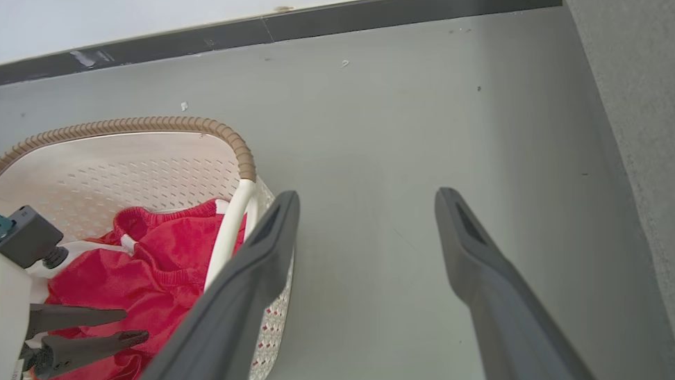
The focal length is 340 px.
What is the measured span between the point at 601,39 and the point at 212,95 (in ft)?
1.442

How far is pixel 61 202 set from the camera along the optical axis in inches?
13.79

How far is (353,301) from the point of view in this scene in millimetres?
318

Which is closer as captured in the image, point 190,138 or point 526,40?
point 190,138

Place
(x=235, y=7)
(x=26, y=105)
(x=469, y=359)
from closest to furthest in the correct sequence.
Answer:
(x=469, y=359) < (x=235, y=7) < (x=26, y=105)

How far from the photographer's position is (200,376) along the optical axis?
0.211 ft

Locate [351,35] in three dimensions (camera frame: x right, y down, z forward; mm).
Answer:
(19, -210, 464)

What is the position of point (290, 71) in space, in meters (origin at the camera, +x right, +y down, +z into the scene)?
(-0.062, -0.160, 0.464)

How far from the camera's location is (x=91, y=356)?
25.7 centimetres

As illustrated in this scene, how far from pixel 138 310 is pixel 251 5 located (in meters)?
0.387

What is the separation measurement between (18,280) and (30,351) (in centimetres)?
4.8

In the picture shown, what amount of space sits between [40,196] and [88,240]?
69 millimetres

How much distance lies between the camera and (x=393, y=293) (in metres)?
0.311

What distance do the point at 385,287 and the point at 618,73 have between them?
0.236m

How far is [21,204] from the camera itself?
12.71 inches

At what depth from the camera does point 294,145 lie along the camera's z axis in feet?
1.348

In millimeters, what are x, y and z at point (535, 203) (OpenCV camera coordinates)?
(184, 13, 312)

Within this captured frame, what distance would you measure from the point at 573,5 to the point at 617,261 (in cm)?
21.4

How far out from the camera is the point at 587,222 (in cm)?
29.2

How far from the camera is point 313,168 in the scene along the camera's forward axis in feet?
1.281

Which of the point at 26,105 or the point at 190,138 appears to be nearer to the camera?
the point at 190,138

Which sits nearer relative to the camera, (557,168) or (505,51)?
(557,168)

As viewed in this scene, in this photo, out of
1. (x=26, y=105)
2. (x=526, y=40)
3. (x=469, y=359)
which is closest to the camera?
(x=469, y=359)
